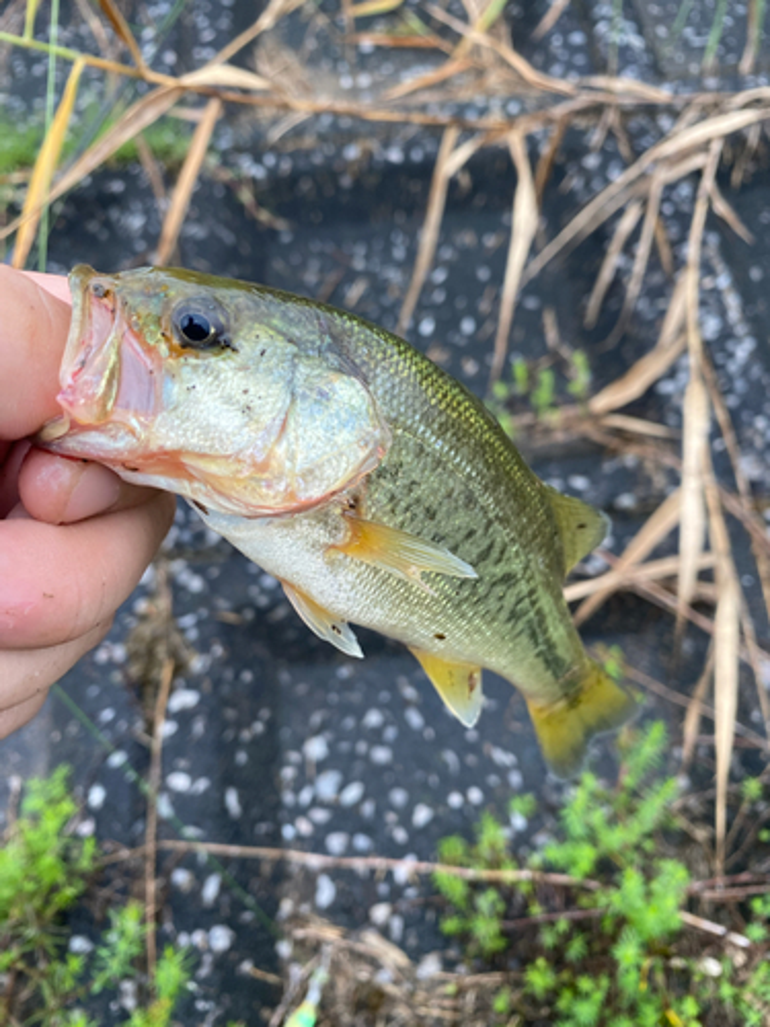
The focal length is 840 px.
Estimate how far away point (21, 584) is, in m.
0.185
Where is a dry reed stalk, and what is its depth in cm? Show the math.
Position in the image: (697, 401)
Edge pixels: (680, 639), (717, 138)
Apparent span = sqrt((717 - 680)^2 + (639 - 138)^2) = 502 px
Physical span: about 19.0 cm
Depth = focal length * physical span / apparent span = 840 * 19.0 / 502 = 31.8 cm
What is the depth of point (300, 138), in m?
0.414
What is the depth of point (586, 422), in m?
0.383
